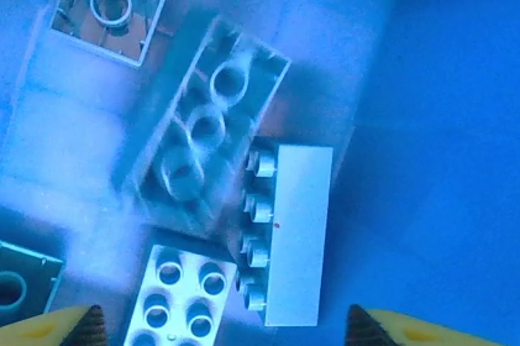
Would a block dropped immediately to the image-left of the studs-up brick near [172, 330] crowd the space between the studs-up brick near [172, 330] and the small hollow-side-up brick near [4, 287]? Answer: yes
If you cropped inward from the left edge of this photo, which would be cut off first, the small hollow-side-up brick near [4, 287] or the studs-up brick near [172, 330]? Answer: the small hollow-side-up brick
